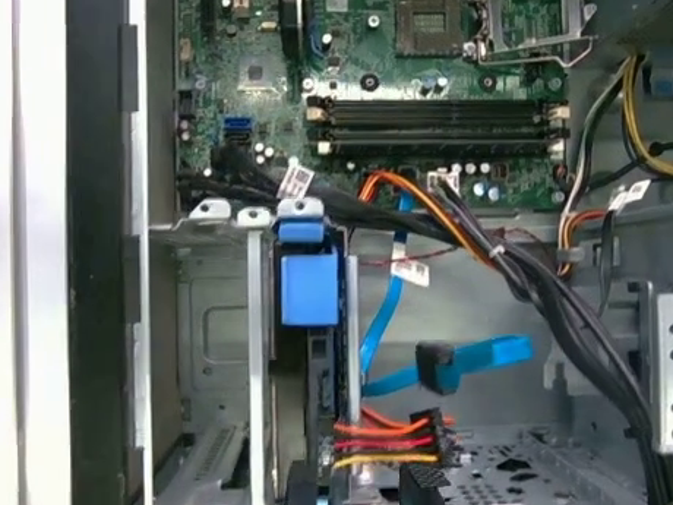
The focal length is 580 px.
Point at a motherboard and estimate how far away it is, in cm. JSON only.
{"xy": [416, 38], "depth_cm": 36.3}
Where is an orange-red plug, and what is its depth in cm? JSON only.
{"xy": [422, 444], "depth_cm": 23.1}
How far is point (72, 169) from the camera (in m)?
0.202
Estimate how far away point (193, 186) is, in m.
0.317
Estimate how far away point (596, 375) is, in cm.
25.6
